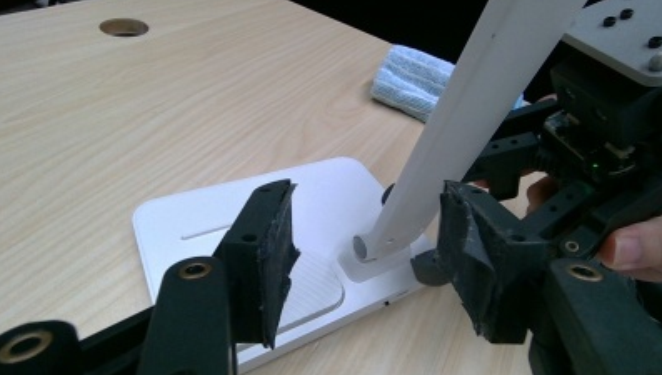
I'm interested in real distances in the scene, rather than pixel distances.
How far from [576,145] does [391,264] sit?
122 millimetres

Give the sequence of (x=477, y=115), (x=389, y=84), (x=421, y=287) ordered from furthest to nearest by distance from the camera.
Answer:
(x=389, y=84)
(x=421, y=287)
(x=477, y=115)

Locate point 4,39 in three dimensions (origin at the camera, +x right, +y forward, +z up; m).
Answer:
(-0.311, 0.350, 0.141)

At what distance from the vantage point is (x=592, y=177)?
0.167 m

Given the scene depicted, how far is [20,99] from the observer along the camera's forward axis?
0.965 feet

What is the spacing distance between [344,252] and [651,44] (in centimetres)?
17.6

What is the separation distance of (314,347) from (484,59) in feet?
0.538

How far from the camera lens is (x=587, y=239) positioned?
15.7 centimetres

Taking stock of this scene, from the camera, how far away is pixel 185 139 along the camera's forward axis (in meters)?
0.296

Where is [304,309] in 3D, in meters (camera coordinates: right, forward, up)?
(-0.015, 0.200, -0.067)

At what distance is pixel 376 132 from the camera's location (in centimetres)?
35.2

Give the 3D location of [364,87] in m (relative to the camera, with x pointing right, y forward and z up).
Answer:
(0.038, 0.411, 0.113)

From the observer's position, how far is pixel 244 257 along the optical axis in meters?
0.075

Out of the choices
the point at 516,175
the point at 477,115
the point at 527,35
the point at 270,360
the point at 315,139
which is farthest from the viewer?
the point at 315,139

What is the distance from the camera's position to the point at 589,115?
161 millimetres

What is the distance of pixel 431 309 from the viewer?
227mm

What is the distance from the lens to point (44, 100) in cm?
29.8

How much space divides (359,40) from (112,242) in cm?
40.4

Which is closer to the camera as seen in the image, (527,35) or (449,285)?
(527,35)

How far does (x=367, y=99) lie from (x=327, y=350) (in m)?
0.274

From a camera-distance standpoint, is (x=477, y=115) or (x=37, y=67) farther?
(x=37, y=67)

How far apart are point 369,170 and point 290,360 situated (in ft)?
0.555

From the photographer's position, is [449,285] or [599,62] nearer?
[599,62]
